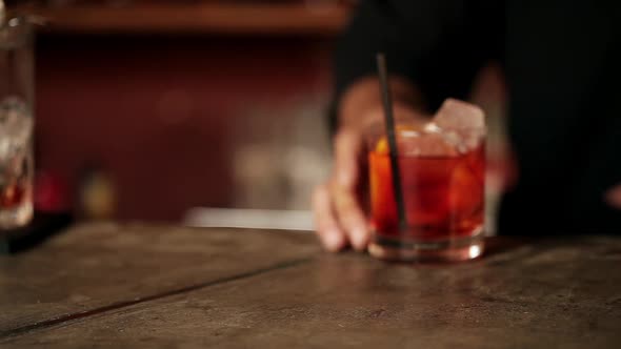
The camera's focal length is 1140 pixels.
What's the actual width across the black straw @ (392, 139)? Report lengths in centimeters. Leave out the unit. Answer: 0.5
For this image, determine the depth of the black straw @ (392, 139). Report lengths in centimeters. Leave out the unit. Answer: 82.7
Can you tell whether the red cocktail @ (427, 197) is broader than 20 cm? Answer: No
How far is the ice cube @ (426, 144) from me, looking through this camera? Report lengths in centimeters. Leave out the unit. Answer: 82.8
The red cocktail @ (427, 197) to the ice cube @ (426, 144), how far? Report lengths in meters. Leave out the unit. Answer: 0.038
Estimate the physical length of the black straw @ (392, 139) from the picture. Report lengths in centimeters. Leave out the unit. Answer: 13.0
